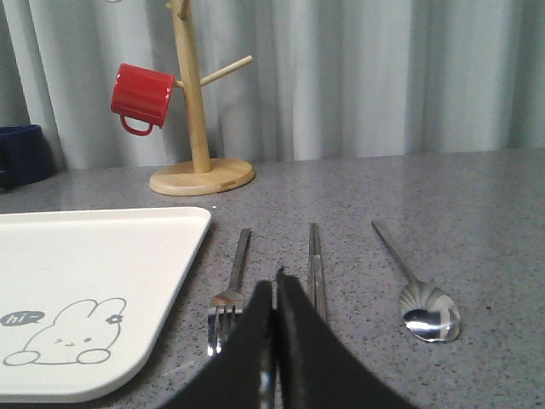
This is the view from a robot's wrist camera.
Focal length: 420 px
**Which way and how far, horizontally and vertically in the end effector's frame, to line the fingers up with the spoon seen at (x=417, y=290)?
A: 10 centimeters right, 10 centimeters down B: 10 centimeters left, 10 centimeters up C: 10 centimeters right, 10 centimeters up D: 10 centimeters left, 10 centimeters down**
A

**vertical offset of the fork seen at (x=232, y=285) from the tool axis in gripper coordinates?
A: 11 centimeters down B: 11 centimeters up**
A

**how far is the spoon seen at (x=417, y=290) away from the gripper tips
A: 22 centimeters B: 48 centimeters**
A

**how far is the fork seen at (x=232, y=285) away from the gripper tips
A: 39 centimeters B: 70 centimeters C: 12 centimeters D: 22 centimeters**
D

